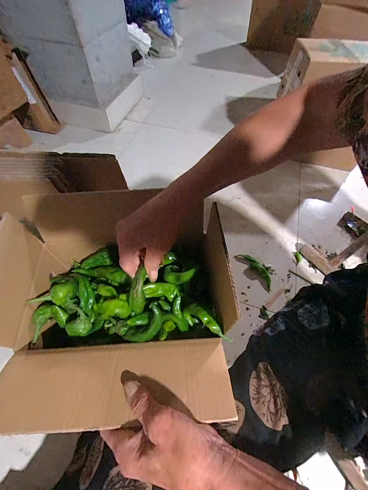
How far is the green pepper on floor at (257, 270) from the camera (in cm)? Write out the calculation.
Opposite edges: (235, 255), (270, 290)
Real size ≈ 16.0 cm
Size in pixels = √((270 − 235)² + (290 − 255)²) = 49 px
Focal length ≈ 220 px
Distance = focal length × real size / size in pixels = 220 × 16.0 / 49 = 71.8 cm
